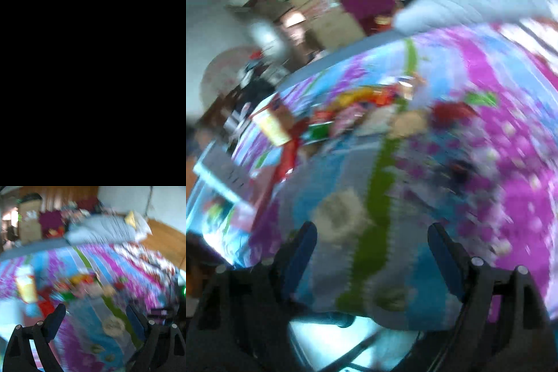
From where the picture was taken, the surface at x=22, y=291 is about 25 centimeters away.
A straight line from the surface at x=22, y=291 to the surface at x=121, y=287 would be 47 centimeters long.
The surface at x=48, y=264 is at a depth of 55 centimeters.
